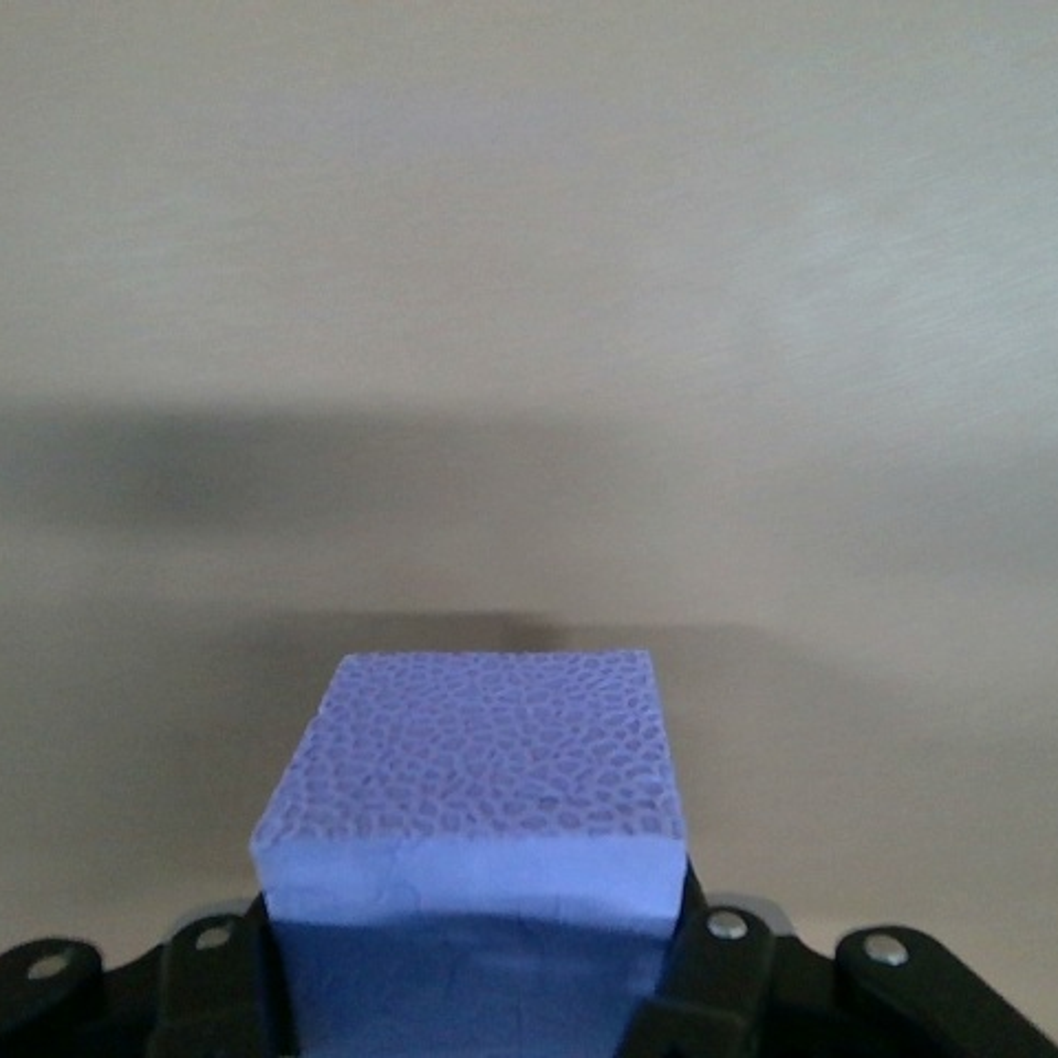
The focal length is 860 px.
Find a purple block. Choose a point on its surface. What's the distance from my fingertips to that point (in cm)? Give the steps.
Where the fingertips would meet: at (493, 843), depth ≈ 16.4 cm
Purple block: at (468, 847), depth ≈ 11.1 cm
Forward = object depth - fingertip depth = 11.1 - 16.4 = -5.3 cm
Right of the fingertips ≈ 0.0 cm
Down from the fingertips ≈ -1.9 cm
Distance = sqrt(forward^2 + right^2 + down^2) = sqrt((-5.3)^2 + 0.0^2 + (-1.9)^2) = 5.6 cm
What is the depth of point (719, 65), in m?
0.187
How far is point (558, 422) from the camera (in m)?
0.203
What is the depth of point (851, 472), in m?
0.201
